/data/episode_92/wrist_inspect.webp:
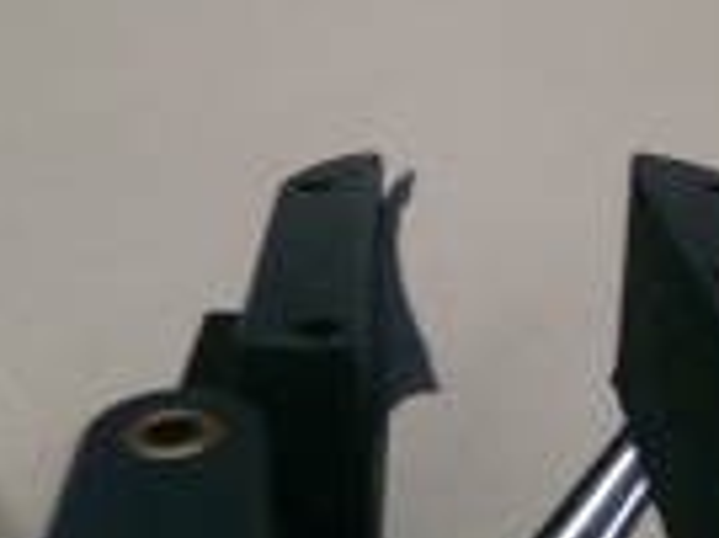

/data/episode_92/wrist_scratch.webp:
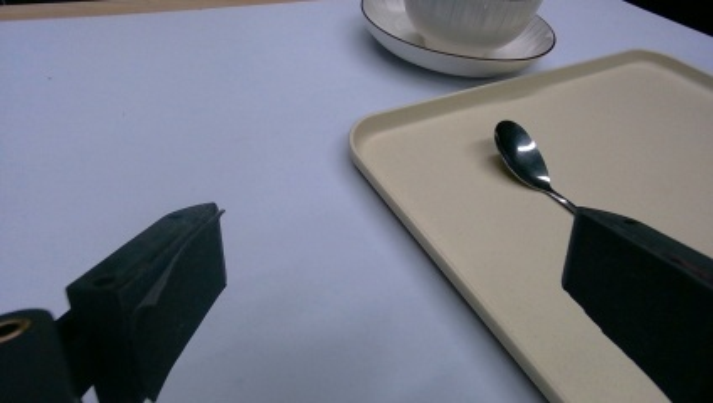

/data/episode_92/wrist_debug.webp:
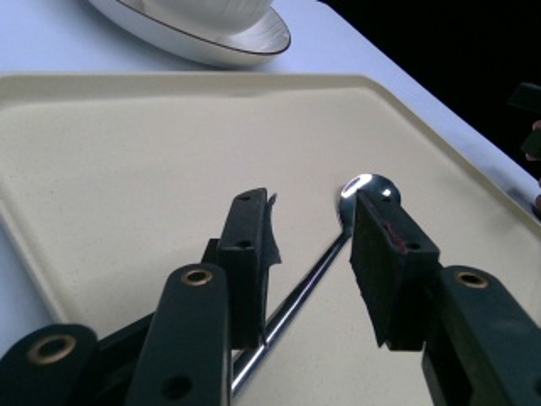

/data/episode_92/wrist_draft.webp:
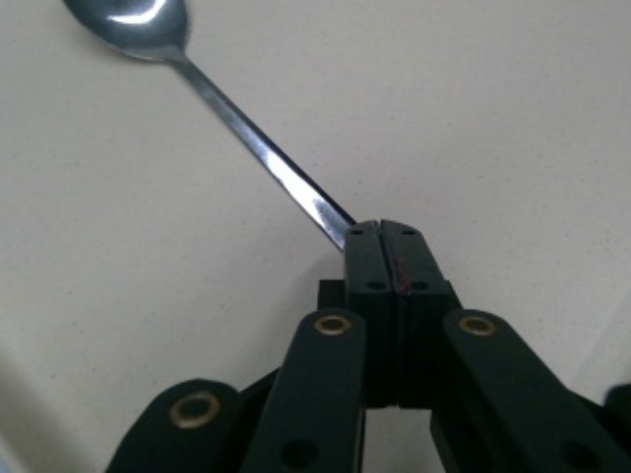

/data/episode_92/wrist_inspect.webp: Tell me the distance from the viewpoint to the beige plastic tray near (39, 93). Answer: about 17.9 cm
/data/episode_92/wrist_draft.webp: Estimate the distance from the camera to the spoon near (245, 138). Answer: about 13.4 cm
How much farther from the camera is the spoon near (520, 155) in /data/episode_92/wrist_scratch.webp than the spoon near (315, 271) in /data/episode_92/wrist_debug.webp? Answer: 4.7 cm
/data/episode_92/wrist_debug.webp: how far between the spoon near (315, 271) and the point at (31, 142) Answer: about 14.2 cm
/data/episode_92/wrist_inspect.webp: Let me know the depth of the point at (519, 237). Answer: about 17.2 cm
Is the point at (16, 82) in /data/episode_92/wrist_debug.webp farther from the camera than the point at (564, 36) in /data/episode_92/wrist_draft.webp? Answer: yes
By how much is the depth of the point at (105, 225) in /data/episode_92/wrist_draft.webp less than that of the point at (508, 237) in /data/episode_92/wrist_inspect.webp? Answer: 4.6 cm
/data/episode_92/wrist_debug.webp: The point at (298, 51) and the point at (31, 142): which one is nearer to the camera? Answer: the point at (31, 142)
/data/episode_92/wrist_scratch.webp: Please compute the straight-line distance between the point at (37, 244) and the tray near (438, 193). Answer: about 20.5 cm
